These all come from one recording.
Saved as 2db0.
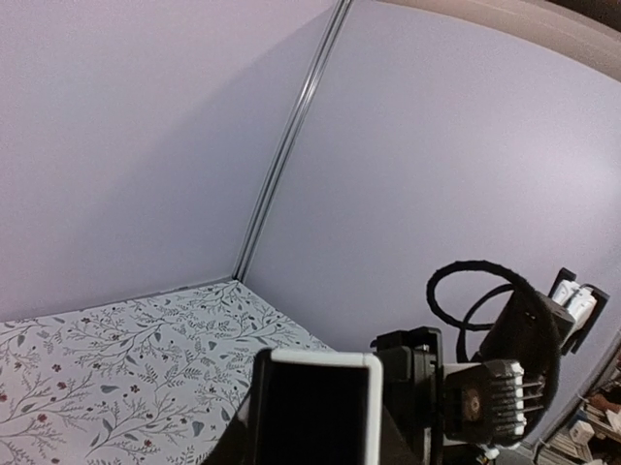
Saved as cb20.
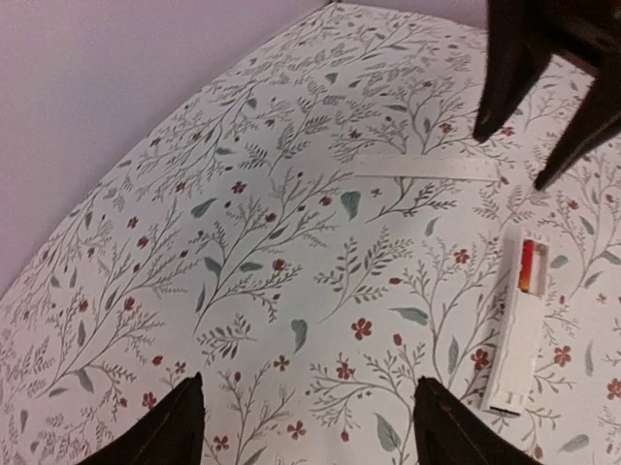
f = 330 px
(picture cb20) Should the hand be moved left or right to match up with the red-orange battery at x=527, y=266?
Right.

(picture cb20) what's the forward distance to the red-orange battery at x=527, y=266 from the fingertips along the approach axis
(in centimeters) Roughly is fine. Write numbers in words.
Twelve centimetres.

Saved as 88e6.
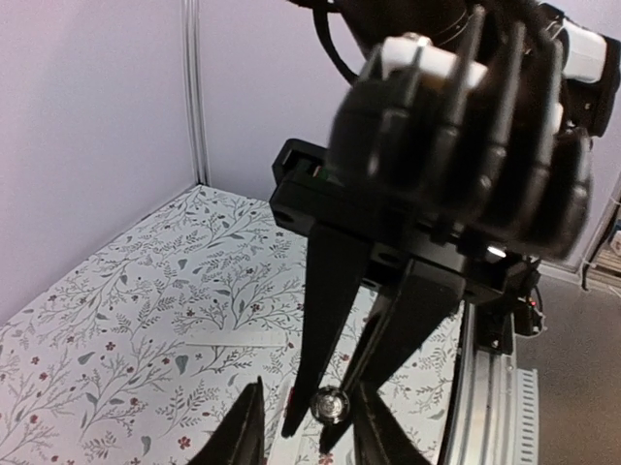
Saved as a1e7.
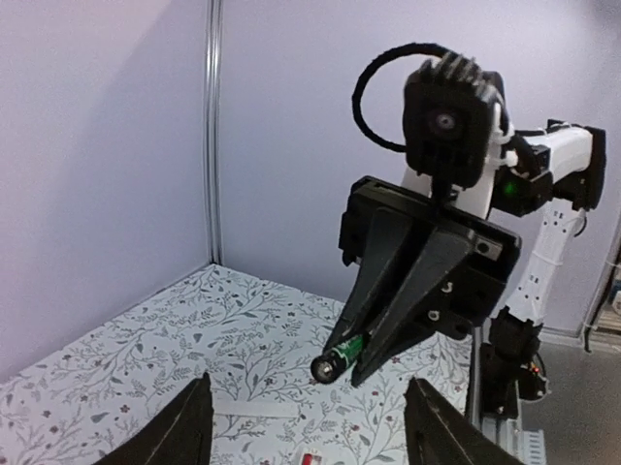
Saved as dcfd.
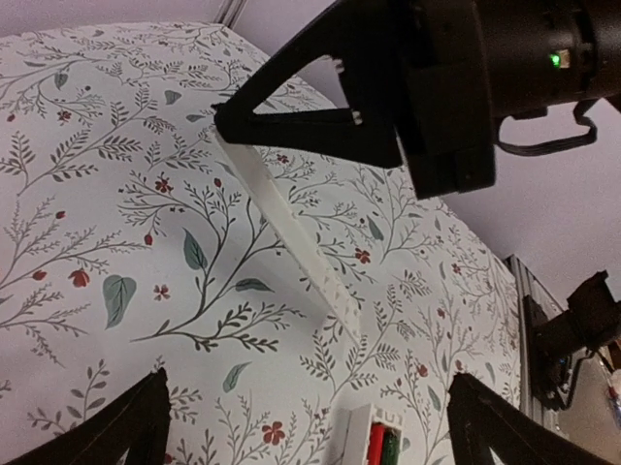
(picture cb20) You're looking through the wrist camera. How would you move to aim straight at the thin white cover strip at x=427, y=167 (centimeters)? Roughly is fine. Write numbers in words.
Right by twelve centimetres; up by one centimetre.

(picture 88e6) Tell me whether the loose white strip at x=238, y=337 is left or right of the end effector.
Left.

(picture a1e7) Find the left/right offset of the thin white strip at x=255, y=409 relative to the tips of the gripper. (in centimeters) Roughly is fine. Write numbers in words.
Left by eight centimetres.

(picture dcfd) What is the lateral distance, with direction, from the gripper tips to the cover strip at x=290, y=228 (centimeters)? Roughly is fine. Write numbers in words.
Left by one centimetre.

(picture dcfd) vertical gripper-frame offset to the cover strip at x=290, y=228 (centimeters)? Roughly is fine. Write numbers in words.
Up by one centimetre.

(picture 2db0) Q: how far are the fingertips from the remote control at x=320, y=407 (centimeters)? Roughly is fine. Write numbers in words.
Three centimetres.

